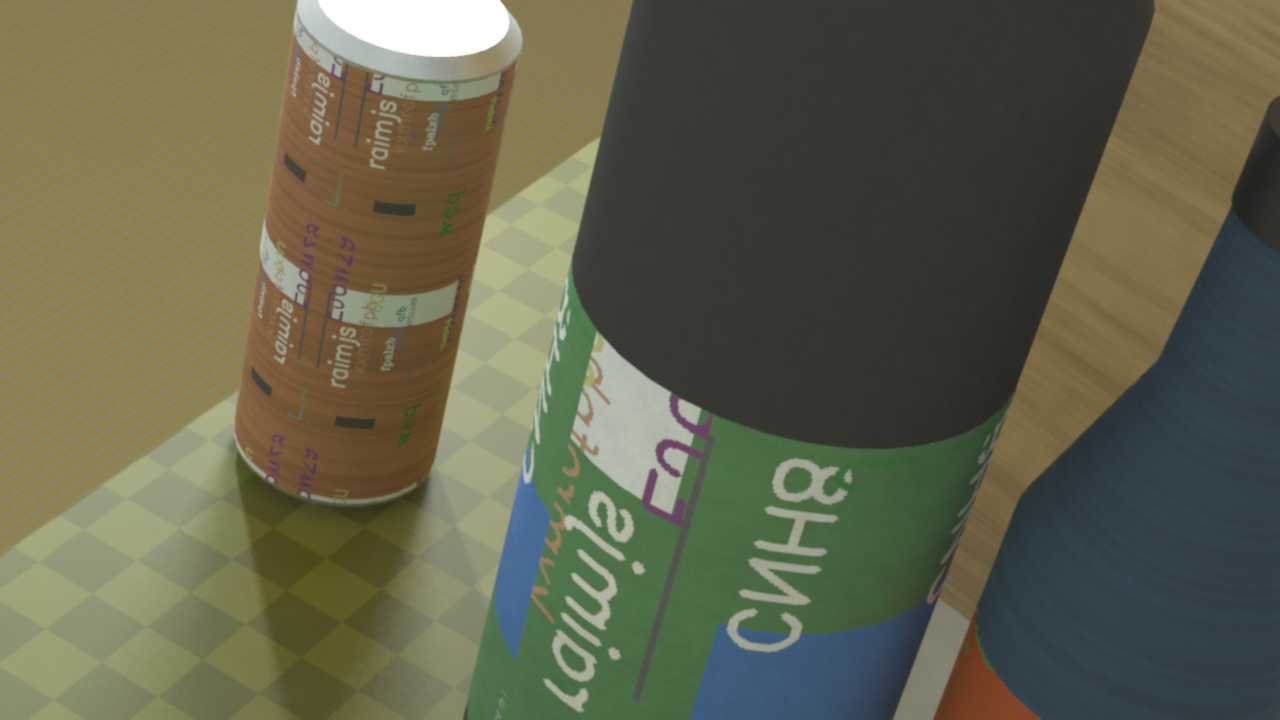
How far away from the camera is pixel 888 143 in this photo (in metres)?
0.407

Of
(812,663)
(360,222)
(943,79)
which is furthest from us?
(360,222)

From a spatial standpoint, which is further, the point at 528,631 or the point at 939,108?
the point at 528,631

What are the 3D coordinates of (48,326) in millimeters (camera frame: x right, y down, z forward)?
(-506, -29, 2150)

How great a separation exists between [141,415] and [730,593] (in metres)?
1.673

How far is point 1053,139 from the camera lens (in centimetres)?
41.5

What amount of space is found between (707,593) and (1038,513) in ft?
0.204

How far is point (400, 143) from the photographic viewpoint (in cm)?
57.5

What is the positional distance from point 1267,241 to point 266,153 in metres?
2.093

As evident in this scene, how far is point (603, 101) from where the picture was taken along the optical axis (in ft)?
8.750

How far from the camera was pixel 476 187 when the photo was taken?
0.596 m

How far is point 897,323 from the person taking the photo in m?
0.428

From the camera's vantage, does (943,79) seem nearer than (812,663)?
Yes

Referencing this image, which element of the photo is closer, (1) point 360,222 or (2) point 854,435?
(2) point 854,435

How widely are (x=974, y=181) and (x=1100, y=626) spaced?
8.6 centimetres

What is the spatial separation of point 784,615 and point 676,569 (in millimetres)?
22

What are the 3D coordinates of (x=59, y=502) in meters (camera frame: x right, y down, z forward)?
(-0.456, 0.112, 1.971)

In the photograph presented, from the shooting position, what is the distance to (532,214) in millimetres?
775

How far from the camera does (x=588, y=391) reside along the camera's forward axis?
1.515ft

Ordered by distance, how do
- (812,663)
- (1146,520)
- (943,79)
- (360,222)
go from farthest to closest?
(360,222), (812,663), (1146,520), (943,79)

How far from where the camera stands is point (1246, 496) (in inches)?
16.98

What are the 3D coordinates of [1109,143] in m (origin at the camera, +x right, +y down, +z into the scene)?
(0.109, -0.050, 0.584)

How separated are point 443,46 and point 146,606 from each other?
152 mm
